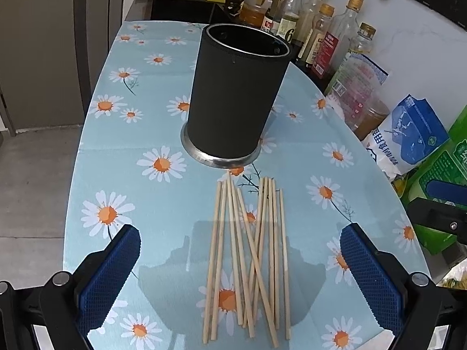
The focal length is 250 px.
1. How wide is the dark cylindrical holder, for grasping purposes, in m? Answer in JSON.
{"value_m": 0.097}
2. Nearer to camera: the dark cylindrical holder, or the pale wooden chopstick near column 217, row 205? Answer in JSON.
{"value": "dark cylindrical holder"}
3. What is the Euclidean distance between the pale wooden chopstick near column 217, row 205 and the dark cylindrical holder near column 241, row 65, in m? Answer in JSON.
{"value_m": 0.160}
